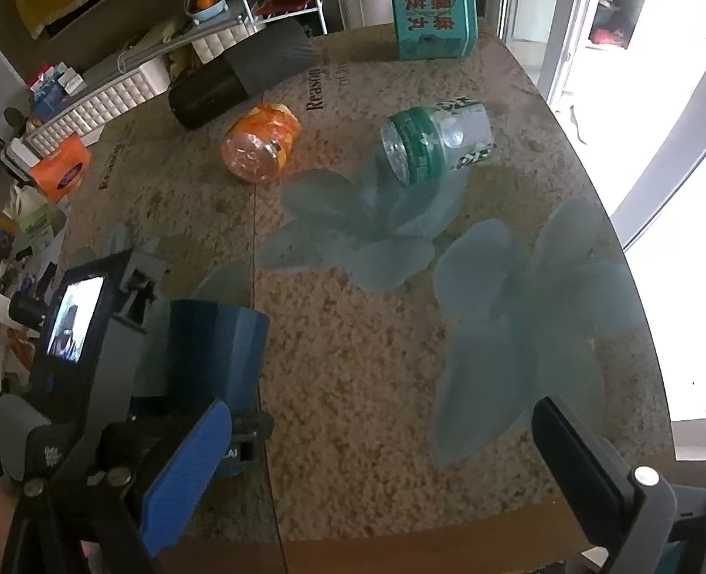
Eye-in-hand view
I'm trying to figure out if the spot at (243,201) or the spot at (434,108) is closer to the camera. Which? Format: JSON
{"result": "spot at (434,108)"}
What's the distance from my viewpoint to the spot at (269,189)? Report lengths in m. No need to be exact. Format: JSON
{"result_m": 0.33}
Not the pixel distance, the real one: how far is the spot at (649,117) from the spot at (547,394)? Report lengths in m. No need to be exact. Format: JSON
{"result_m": 1.69}
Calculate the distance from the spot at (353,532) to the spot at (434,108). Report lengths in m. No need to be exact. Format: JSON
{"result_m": 0.33}
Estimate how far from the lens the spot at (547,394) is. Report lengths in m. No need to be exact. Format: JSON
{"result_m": 0.22}
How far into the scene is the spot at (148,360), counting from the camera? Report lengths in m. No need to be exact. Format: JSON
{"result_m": 0.29}
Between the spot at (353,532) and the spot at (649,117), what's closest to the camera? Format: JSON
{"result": "spot at (353,532)"}
